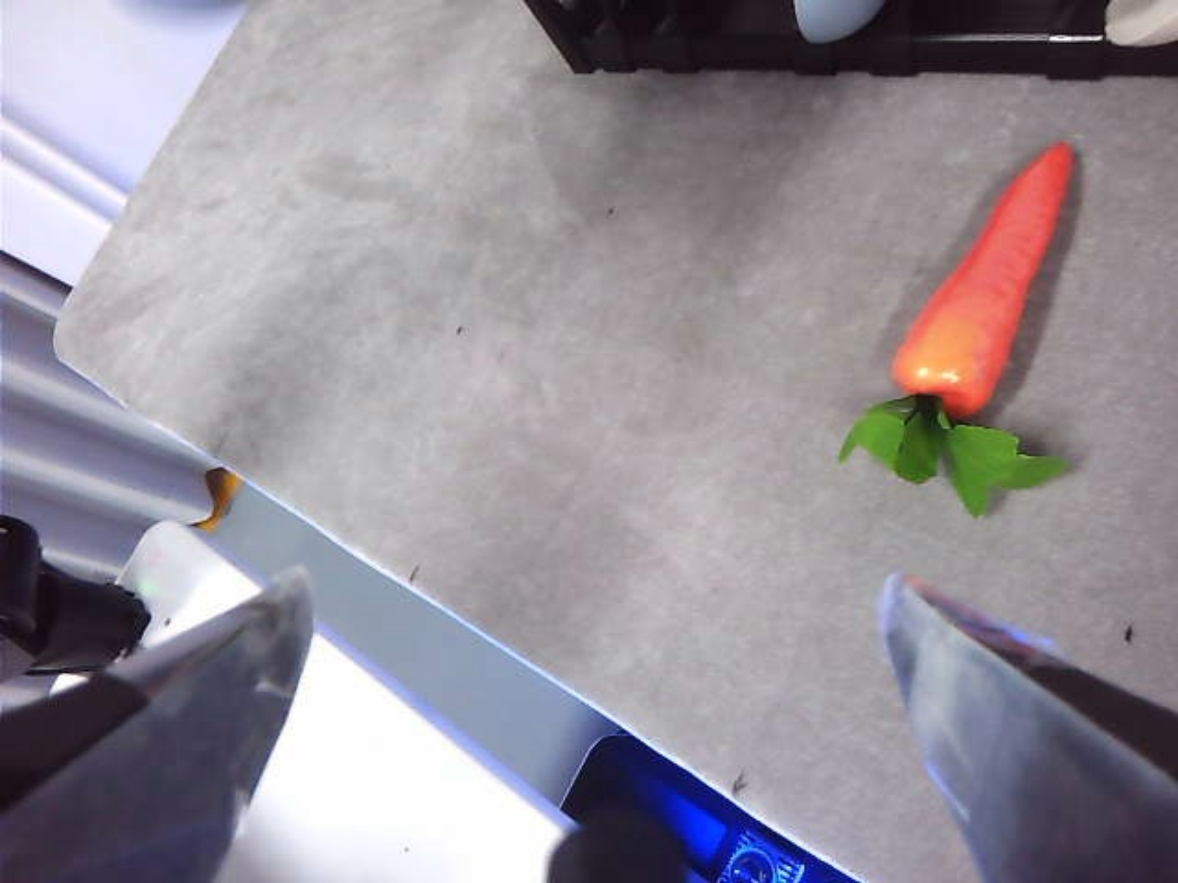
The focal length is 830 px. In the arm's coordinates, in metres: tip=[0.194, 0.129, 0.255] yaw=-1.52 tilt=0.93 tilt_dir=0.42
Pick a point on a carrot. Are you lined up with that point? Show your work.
Carrot: at (976, 313)
Spot straight below the gripper: (865, 764)
Gap right in the image ≈ 0.075 m
Gap up in the image ≈ 0.168 m
Image right, in the arm's axes = (cos(yaw), sin(yaw)) = (cos(-1.52), sin(-1.52)) = (0.051, -0.999)
Image up, in the arm's axes = (-sin(yaw), cos(yaw)) = (0.999, 0.051)
Move = gap right * image right + gap up * image up = 0.075 * (0.051, -0.999) + 0.168 * (0.999, 0.051) = (0.172, -0.066) m
Target = tip + move = (0.194, 0.129) + (0.172, -0.066) = (0.366, 0.063) m
Distance to move = sqrt(0.172^2 + (-0.066)^2) = 0.184 m
Lined up (within 0.02 m)? 0.184 >= 0.02, so no
